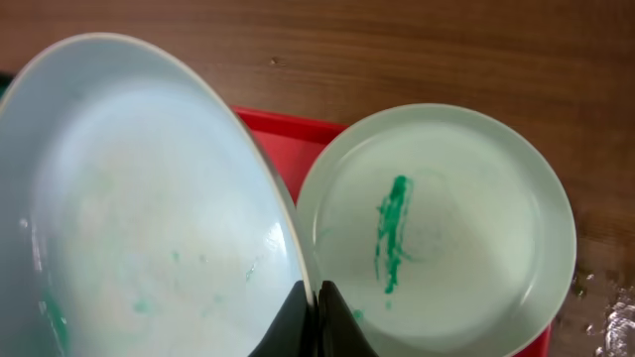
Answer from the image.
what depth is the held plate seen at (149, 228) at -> 13.8 centimetres
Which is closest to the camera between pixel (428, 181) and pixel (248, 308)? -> Pixel (248, 308)
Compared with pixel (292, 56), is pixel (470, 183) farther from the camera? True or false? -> False
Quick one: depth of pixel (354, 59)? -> 28.6 centimetres
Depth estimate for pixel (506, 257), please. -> 22.6 centimetres
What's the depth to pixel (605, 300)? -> 21.9 centimetres
